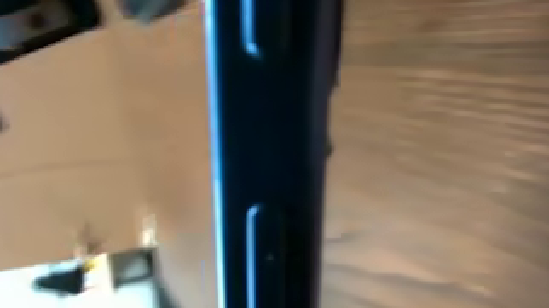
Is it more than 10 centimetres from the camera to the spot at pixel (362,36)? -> yep
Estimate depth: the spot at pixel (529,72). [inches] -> 6.5 inches
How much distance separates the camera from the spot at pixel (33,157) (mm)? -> 787 millimetres
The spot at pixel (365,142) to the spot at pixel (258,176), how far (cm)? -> 20.6 centimetres
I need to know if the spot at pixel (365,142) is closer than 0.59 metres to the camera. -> yep
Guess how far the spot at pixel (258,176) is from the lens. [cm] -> 5.3 centimetres
